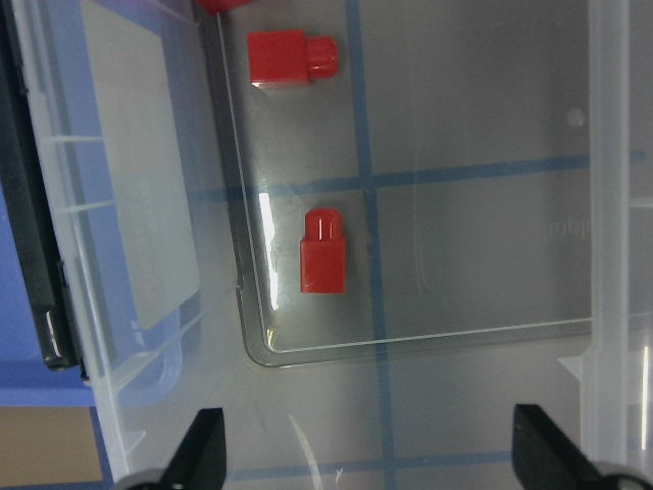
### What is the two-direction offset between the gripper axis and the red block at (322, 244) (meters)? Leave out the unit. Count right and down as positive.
-0.018, -0.041

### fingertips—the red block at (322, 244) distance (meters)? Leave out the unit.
0.173

